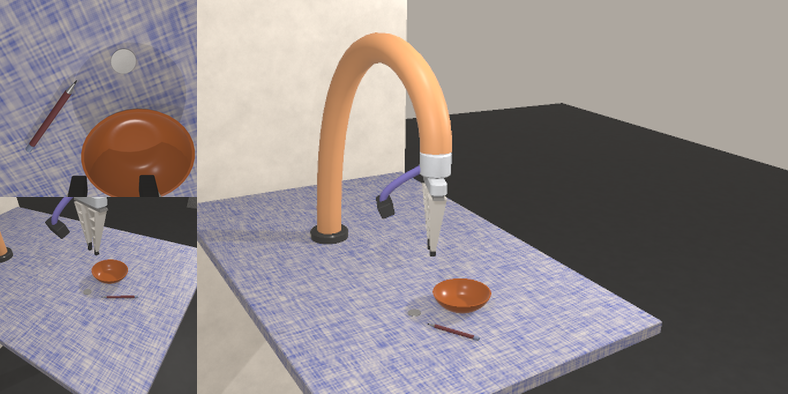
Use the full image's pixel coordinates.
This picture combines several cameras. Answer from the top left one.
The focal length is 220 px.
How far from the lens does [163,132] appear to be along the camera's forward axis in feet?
0.80

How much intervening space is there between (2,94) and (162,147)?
189 mm

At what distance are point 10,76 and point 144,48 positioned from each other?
0.466 ft

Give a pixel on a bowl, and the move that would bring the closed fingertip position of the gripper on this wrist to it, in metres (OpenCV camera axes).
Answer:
(137, 152), offset (0.039, 0.022, 0.150)

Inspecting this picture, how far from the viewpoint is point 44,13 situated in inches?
8.21

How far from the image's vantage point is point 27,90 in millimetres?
241

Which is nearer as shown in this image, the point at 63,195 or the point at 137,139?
the point at 137,139

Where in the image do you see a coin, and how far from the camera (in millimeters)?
[123, 61], 219 millimeters

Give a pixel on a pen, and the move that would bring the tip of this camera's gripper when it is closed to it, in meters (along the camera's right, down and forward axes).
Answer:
(50, 117), offset (-0.060, -0.020, 0.135)

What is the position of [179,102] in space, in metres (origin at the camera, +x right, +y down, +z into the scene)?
(0.088, 0.005, 0.234)

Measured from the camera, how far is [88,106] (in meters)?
0.24

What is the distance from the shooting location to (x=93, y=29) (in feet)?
0.69

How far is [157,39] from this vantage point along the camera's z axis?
0.21m

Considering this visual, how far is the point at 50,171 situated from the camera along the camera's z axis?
28.3 cm

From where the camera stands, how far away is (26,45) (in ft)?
0.73

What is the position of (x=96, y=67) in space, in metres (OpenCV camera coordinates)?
(-0.002, -0.032, 0.225)

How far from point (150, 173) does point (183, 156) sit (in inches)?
1.86

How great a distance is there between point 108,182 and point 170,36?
0.572 feet
